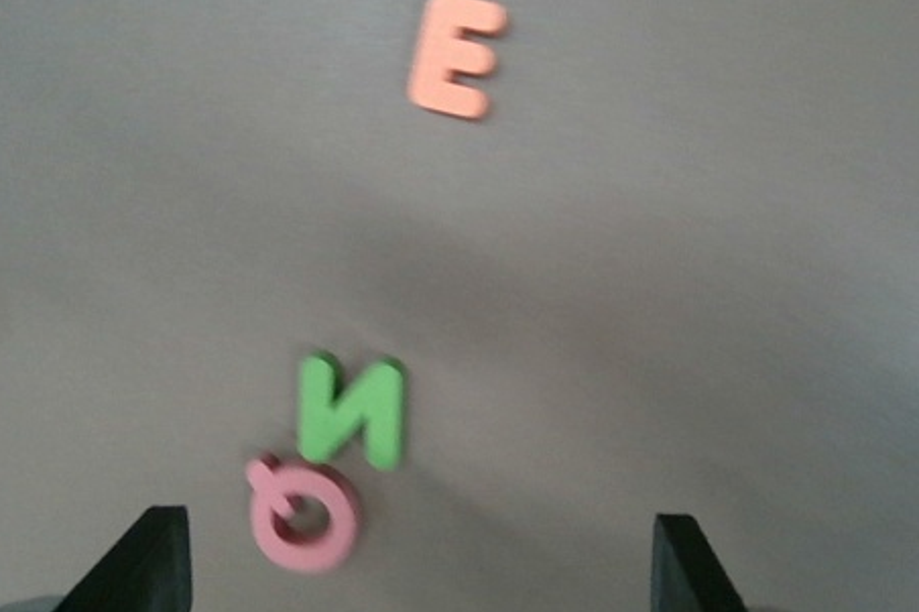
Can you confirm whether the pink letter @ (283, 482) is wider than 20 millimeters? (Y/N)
Y
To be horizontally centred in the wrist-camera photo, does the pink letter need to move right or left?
right
